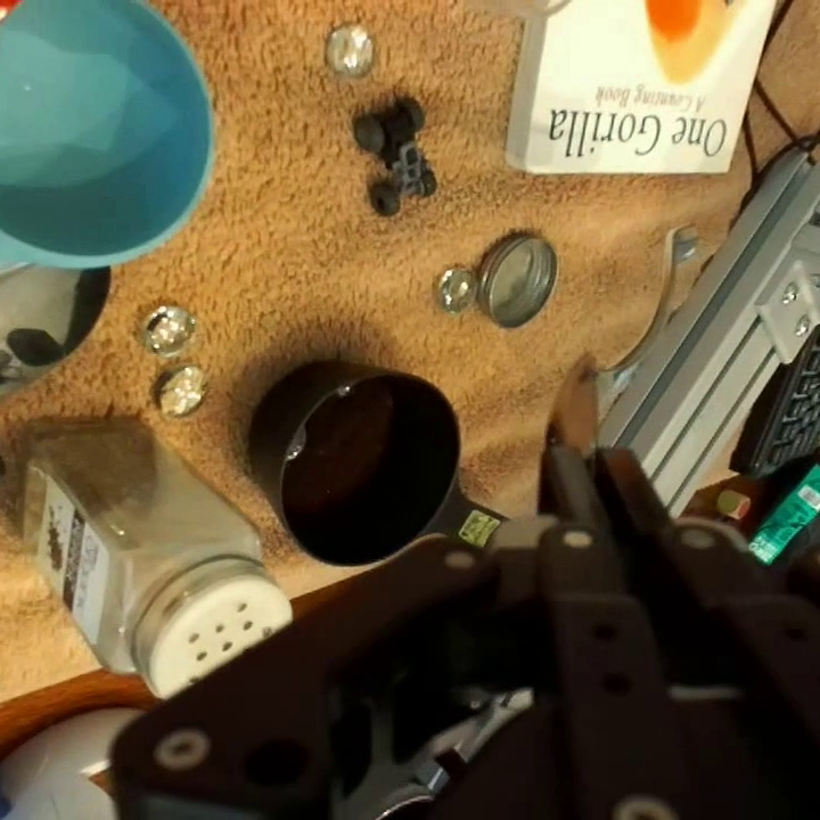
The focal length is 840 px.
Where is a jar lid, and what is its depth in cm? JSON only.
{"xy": [518, 280], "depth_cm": 38.3}
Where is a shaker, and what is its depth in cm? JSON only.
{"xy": [153, 558], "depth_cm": 21.6}
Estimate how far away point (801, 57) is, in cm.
48.1
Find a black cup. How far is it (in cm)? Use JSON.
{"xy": [369, 467], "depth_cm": 37.3}
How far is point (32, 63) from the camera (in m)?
0.221
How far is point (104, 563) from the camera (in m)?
0.222
